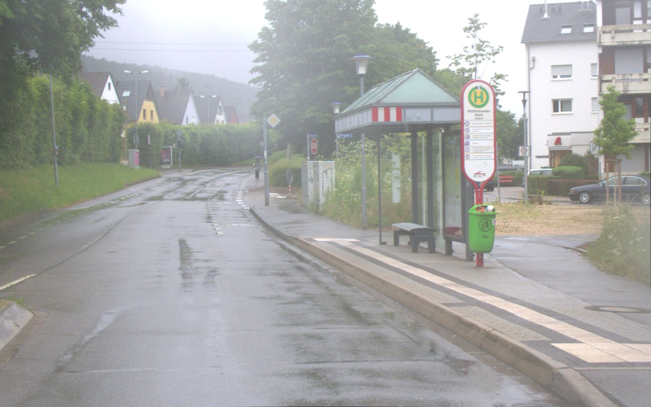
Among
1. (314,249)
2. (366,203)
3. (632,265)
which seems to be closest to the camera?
(632,265)

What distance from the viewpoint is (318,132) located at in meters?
73.1

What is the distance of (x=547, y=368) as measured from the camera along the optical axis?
866 centimetres

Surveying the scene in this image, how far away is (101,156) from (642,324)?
7079 cm

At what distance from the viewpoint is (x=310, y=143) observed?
69260mm

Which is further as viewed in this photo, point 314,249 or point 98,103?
point 98,103

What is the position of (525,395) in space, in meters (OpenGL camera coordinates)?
(1.47, -1.42, -8.45)

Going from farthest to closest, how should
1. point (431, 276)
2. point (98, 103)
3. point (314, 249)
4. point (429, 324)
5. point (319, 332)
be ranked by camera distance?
1. point (98, 103)
2. point (314, 249)
3. point (431, 276)
4. point (429, 324)
5. point (319, 332)

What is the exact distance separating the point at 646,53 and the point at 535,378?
194 ft

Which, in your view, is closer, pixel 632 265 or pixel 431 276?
pixel 431 276

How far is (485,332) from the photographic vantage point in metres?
10.6

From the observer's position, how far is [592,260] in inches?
801

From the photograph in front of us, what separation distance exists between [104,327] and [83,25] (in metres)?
23.8

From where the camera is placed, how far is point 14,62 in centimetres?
3699

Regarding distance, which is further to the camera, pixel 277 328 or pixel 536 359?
pixel 277 328

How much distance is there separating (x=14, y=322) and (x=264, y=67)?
57.3 m

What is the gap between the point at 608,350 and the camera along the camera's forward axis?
921cm

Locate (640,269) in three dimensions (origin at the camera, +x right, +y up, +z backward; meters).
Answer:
(4.75, -1.04, -17.36)

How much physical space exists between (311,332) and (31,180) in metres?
41.4

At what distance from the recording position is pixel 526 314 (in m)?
11.6

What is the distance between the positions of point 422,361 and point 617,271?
9288mm

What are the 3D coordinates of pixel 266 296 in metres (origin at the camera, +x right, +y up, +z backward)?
(-0.72, -1.22, -14.70)

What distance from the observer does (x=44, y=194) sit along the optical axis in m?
47.6
